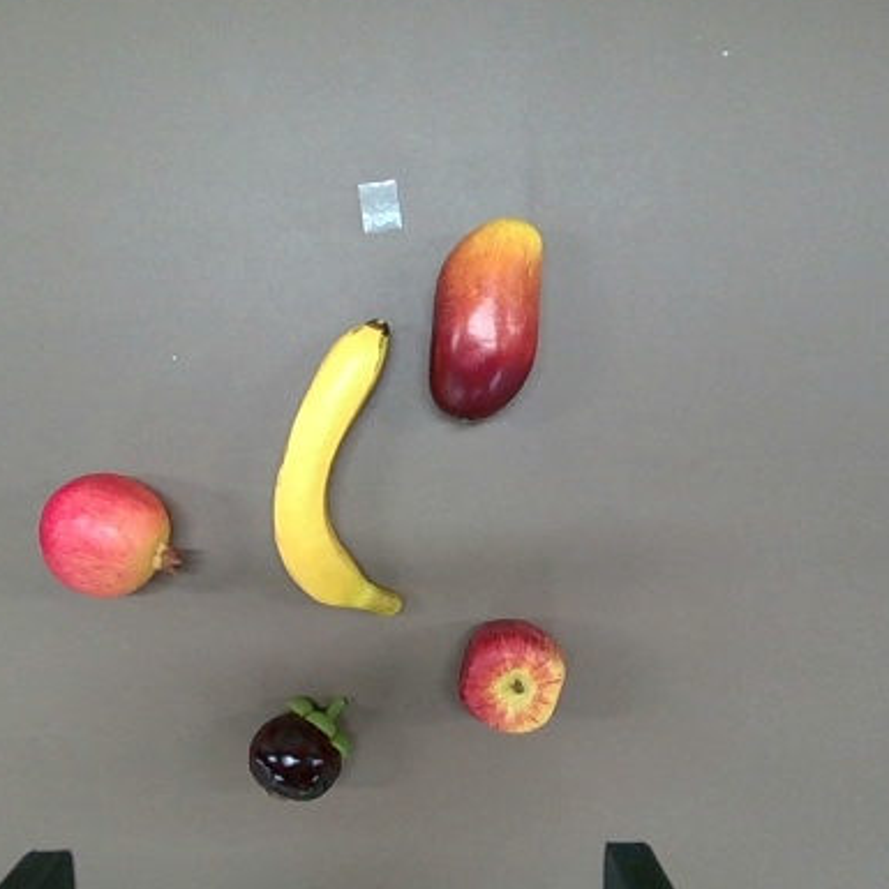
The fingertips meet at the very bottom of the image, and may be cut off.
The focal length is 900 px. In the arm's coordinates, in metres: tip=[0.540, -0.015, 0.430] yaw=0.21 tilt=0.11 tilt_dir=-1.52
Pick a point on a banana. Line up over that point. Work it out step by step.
Banana: pixel (326, 571)
Spot straight below the gripper: (398, 492)
Error right in the image ~ -0.045 m
Error up in the image ~ -0.045 m
Image right, in the arm's axes = (cos(yaw), sin(yaw)) = (cos(0.21), sin(0.21)) = (0.978, 0.208)
Image up, in the arm's axes = (-sin(yaw), cos(yaw)) = (-0.208, 0.978)
Move = error right * image right + error up * image up = -0.045 * (0.978, 0.208) + (-0.045) * (-0.208, 0.978) = (-0.035, -0.053) m
New position = tip + move = (0.540, -0.015) + (-0.035, -0.053) = (0.505, -0.068) m
Length of the move = sqrt((-0.035)**2 + (-0.053)**2) = 0.064 m
Lined up already (within 0.02 m)? 0.064 >= 0.02, so no
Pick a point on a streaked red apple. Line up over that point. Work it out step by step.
Streaked red apple: pixel (511, 680)
Spot straight below the gripper: (398, 492)
Error right in the image ~ 0.069 m
Error up in the image ~ -0.108 m
Image right, in the arm's axes = (cos(yaw), sin(yaw)) = (cos(0.21), sin(0.21)) = (0.978, 0.208)
Image up, in the arm's axes = (-sin(yaw), cos(yaw)) = (-0.208, 0.978)
Move = error right * image right + error up * image up = 0.069 * (0.978, 0.208) + (-0.108) * (-0.208, 0.978) = (0.090, -0.091) m
New position = tip + move = (0.540, -0.015) + (0.090, -0.091) = (0.630, -0.106) m
Length of the move = sqrt(0.090**2 + (-0.091)**2) = 0.128 m
Lined up already (within 0.02 m)? 0.128 >= 0.02, so no
